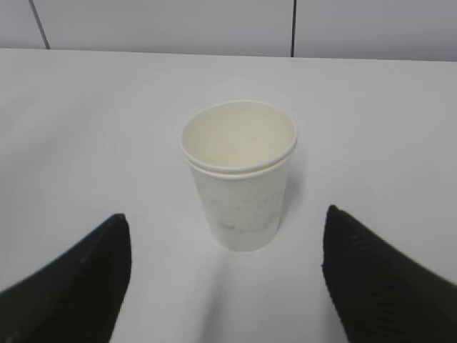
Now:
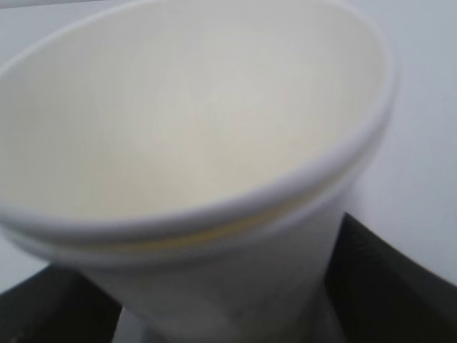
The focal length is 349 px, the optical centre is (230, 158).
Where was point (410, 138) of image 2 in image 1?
[336, 155]
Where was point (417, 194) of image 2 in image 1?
[333, 179]
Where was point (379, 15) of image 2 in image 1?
[335, 85]
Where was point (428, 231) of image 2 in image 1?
[333, 194]
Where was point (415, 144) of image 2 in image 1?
[337, 158]
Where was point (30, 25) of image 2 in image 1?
[108, 67]
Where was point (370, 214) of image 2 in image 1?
[310, 186]
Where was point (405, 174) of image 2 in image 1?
[330, 171]
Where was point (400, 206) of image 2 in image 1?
[324, 184]
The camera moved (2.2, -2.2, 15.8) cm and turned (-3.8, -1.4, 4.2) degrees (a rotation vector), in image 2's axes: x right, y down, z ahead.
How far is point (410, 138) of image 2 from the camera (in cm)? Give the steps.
Match in image 1: (336, 155)
Lens distortion: small
Without the rotation = (336, 155) rotated by (3.8, 1.4, -4.2) degrees = (344, 124)
Shift in x = 344 − 410 = -66 px
Pixels from centre = 344 − 230 = 114 px
Depth = (focal length × move right − pixels from centre × move ahead) ÷ shift = (349 × 2.2 − 114 × 15.8) ÷ (-66) = (767.8 − 1801.2) ÷ (-66) = -1033.4 ÷ (-66) = 15.7 cm
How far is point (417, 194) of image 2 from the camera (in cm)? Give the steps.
Match in image 1: (333, 179)
Lens distortion: small
Without the rotation = (333, 179) rotated by (3.8, 1.4, -4.2) degrees = (343, 148)
Shift in x = 343 − 417 = -74 px
Pixels from centre = 343 − 230 = 113 px
Depth = (focal length × move right − pixels from centre × move ahead) ÷ shift = (349 × 2.2 − 113 × 15.8) ÷ (-74) = (767.8 − 1785.4) ÷ (-74) = -1017.6 ÷ (-74) = 13.8 cm
